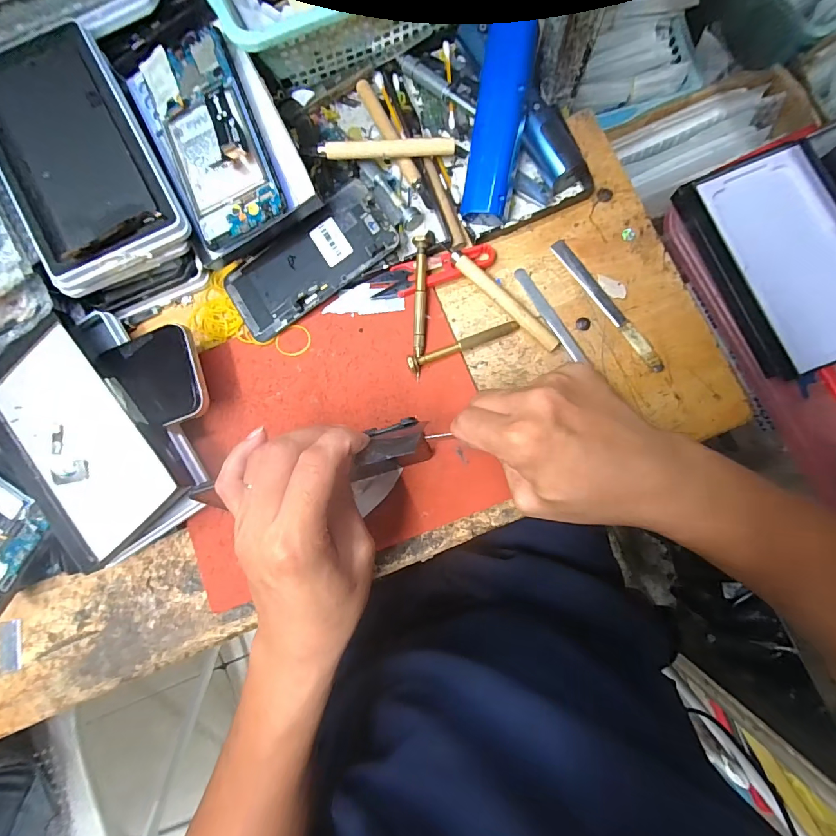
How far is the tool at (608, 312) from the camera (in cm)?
32.6
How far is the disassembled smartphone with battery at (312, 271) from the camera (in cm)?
33.5
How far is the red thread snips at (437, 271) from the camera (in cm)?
33.2
